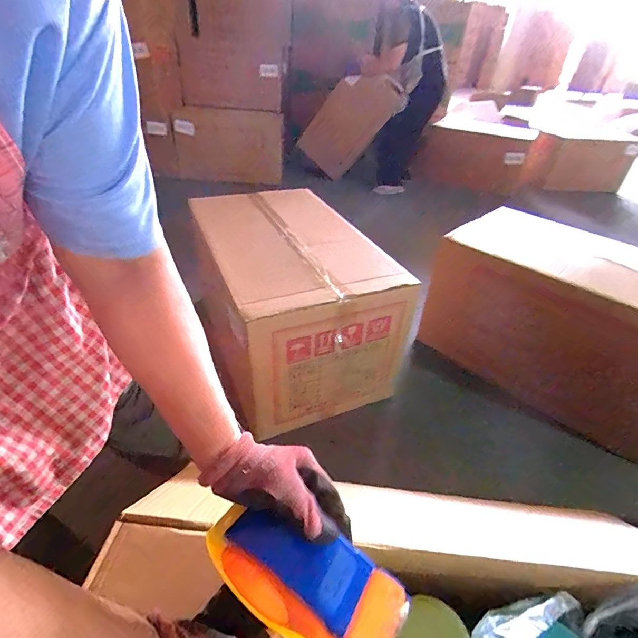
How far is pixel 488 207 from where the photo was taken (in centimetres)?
98.5

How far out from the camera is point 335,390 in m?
1.004

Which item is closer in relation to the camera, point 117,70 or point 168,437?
point 117,70

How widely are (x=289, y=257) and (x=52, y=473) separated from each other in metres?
0.678

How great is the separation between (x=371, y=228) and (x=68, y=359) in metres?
1.170

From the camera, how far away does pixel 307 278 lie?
36.04 inches

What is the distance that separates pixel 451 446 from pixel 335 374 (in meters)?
0.476

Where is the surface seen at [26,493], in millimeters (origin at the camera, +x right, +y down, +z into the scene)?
(-384, 230, 486)

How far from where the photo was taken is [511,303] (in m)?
1.080

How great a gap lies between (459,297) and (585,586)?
0.909 metres

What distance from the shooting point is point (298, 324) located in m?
0.807

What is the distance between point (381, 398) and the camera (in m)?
1.149

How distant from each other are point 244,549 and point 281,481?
0.059m

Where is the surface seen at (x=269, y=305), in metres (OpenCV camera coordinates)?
(-0.110, -0.031, 0.826)

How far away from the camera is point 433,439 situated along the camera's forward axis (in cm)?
114.3

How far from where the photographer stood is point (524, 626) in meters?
0.374

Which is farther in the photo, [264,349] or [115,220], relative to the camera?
[264,349]

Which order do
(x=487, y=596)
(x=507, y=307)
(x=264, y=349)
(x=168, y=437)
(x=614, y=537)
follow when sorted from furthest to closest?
(x=507, y=307)
(x=264, y=349)
(x=168, y=437)
(x=614, y=537)
(x=487, y=596)

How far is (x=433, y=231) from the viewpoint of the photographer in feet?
3.947

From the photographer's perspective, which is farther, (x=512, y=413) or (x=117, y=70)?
(x=512, y=413)

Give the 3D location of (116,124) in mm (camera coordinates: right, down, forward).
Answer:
(-126, -121, 230)

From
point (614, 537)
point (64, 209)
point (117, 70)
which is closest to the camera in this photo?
point (117, 70)

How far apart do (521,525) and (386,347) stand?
50.9 cm
